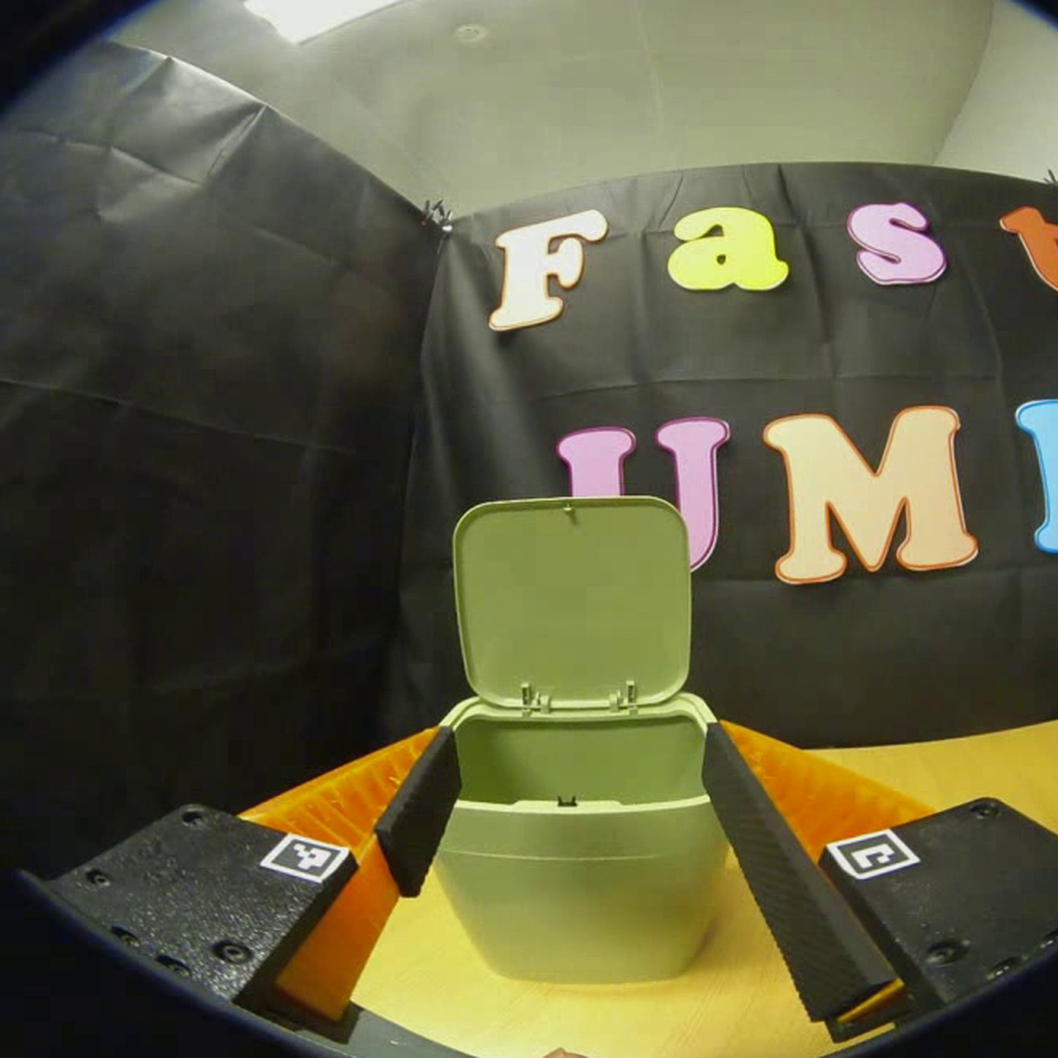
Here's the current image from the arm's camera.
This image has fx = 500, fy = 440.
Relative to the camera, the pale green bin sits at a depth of 8 inches.
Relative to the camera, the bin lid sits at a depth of 15 inches.
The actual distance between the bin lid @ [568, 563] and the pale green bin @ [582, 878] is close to 10 inches.
